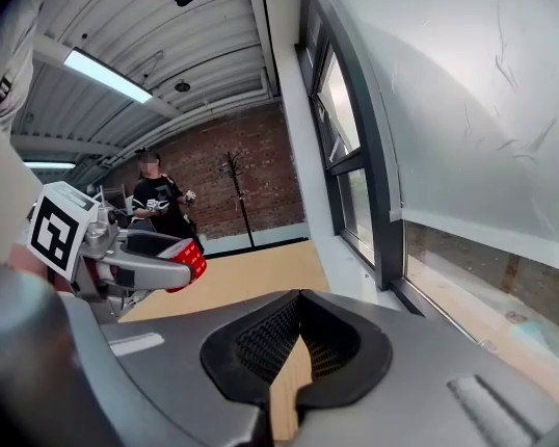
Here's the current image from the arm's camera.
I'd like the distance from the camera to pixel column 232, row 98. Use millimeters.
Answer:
Roughly 1924 mm.
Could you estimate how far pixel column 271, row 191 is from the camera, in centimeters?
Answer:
The depth is 263.2 cm.
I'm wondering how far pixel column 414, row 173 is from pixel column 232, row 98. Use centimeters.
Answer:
I get 256.0 cm.
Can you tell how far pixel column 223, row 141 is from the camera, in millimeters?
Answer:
It's about 2476 mm away.
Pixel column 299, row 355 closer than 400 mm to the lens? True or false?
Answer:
True
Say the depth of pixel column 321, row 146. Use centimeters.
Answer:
Roughly 134.7 cm.
